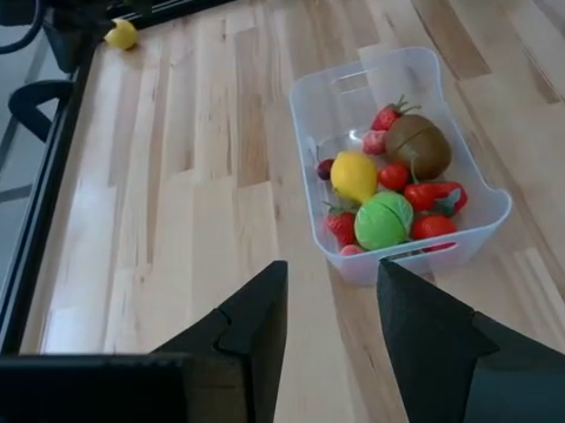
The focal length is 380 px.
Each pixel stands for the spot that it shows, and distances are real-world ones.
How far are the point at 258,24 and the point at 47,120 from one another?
338mm

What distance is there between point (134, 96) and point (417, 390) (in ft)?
1.84

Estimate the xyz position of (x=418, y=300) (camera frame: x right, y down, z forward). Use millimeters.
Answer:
(29, 19, 78)

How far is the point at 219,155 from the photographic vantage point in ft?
1.47

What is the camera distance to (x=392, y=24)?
1.593ft

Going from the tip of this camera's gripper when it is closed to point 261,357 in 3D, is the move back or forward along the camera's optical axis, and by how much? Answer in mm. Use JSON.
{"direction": "back", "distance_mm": 41}

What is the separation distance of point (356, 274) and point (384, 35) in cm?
33.1

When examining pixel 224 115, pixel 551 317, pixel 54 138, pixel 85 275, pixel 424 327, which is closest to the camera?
pixel 424 327

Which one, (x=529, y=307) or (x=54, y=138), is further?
(x=54, y=138)

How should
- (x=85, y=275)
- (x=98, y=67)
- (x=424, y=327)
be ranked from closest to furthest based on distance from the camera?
1. (x=424, y=327)
2. (x=85, y=275)
3. (x=98, y=67)

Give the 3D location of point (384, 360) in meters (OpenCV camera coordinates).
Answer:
(0.080, 0.116, 0.291)

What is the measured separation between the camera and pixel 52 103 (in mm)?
574

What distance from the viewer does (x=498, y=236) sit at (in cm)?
31.4

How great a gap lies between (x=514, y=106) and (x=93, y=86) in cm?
56.7

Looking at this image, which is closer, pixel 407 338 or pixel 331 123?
pixel 407 338

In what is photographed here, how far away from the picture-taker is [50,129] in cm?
53.1

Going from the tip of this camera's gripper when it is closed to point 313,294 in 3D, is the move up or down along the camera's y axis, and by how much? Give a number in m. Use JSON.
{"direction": "down", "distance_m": 0.053}

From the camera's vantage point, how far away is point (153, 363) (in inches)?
1.40

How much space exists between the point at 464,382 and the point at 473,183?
325 mm

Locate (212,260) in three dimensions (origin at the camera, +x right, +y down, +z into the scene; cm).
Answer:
(-6.8, 4.8, 38.0)

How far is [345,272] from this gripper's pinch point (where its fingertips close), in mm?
200

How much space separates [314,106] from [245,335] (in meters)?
0.36

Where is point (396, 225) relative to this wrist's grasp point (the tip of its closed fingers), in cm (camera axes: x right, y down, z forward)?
(7.4, -0.9, 19.0)

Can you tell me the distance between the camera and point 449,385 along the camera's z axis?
0.07 m

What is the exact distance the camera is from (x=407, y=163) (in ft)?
1.08

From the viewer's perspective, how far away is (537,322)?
0.27 metres

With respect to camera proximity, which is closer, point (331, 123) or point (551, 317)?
point (551, 317)
